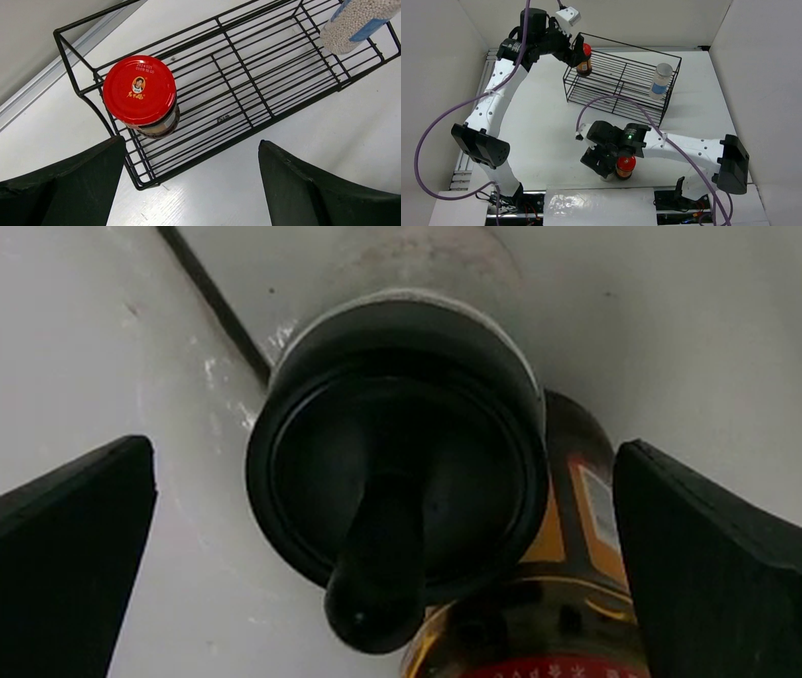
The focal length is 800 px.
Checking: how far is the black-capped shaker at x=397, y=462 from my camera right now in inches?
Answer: The black-capped shaker at x=397, y=462 sits about 6 in away.
